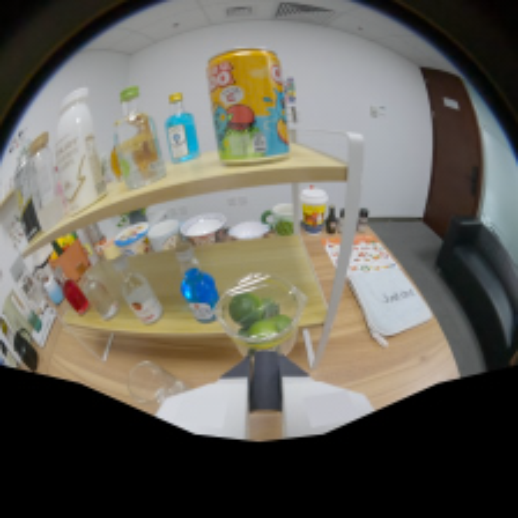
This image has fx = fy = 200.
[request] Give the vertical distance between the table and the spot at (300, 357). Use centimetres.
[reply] It's 0.0 cm up.
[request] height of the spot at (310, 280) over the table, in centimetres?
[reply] It's 15.9 cm up.
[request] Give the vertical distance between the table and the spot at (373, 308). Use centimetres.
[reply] It's 2.0 cm up.
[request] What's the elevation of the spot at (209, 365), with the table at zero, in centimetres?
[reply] It's 0.0 cm up.
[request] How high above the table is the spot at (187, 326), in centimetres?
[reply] Its height is 16.0 cm.
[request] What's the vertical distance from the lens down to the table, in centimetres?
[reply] The camera is at 35.8 cm.
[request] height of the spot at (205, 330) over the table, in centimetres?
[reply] It's 16.0 cm up.
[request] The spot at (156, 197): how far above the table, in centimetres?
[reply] Its height is 32.4 cm.
